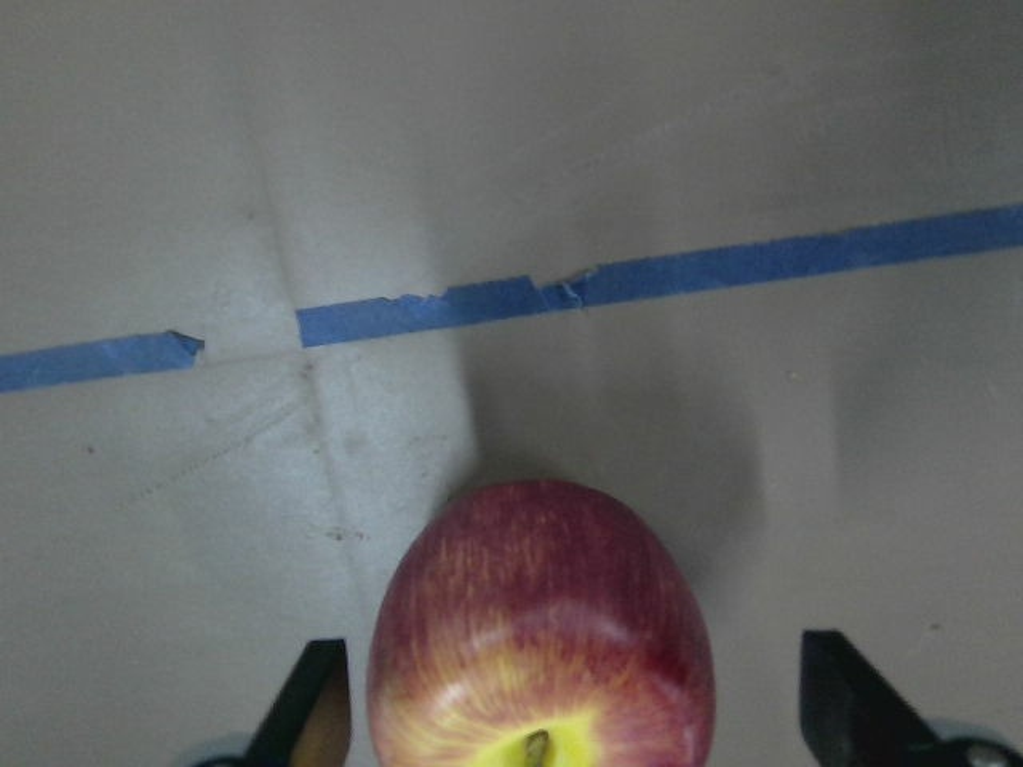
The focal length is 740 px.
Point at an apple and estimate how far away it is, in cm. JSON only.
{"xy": [541, 631], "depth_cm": 13.9}
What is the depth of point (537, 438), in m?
0.192
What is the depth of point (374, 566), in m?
0.207
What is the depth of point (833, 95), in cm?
16.3
